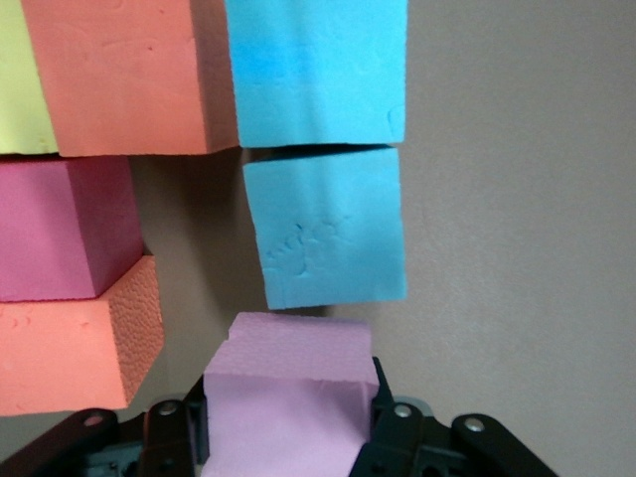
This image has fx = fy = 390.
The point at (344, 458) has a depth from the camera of 13.0 centimeters.
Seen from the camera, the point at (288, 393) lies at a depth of 12.7 centimeters.
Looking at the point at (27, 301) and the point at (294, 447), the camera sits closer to the point at (294, 447).
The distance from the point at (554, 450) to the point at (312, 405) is 20.6 centimeters.
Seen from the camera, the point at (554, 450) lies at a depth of 24.4 centimeters.
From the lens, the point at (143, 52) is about 13.4 centimeters away.
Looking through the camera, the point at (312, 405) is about 12.8 centimeters away.
